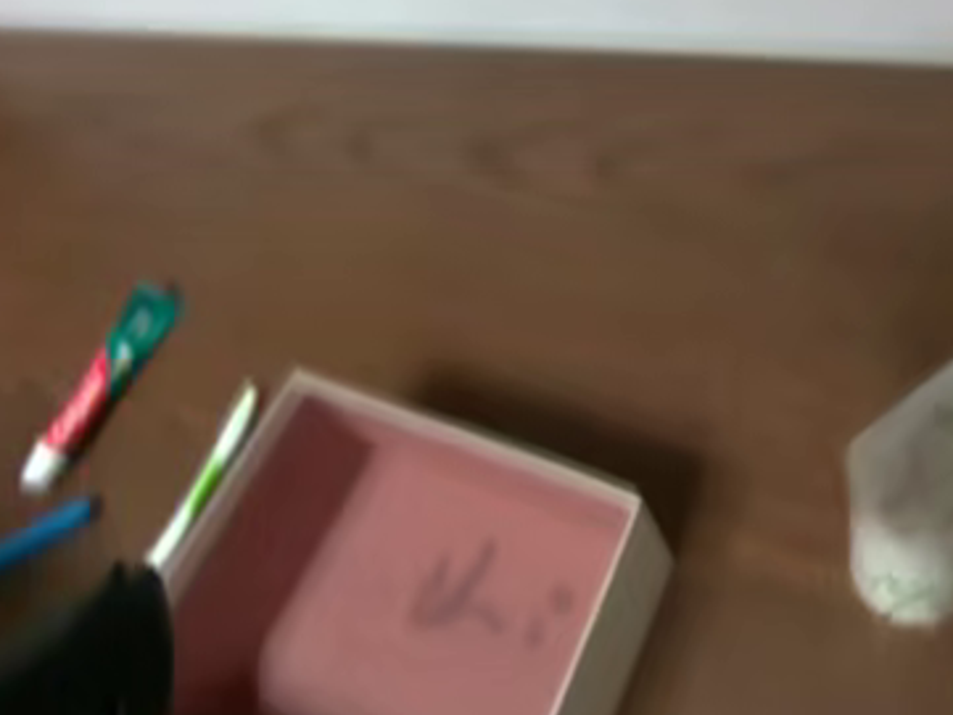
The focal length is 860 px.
Operator: To get my fingers lined up with the box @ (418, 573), which way and how far do I move sideways?
Robot: 9.1 cm left
Operator: What forward distance along the gripper's axis separates the fingertips from the box?
Robot: 28.0 cm
